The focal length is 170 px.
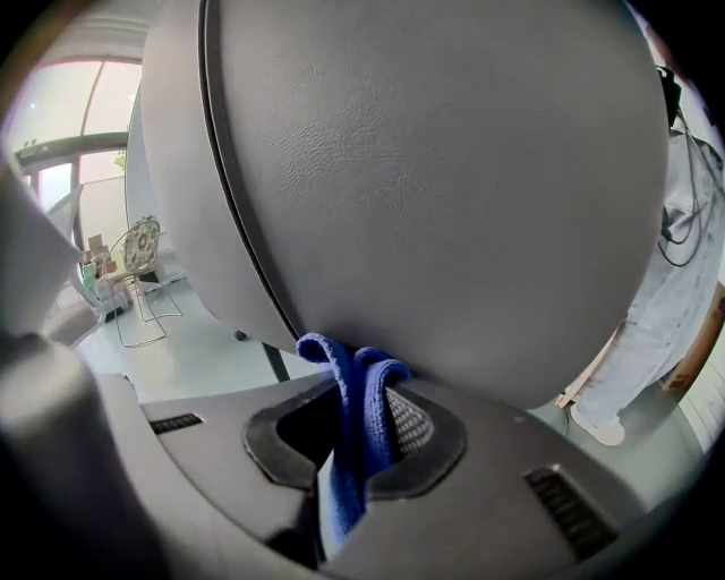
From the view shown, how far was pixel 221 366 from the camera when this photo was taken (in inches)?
24.99

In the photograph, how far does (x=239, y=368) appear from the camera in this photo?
0.640m

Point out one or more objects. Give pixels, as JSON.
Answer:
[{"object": "wire chair", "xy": [141, 270]}, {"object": "blue cloth", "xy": [354, 436]}]

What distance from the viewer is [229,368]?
0.631 metres
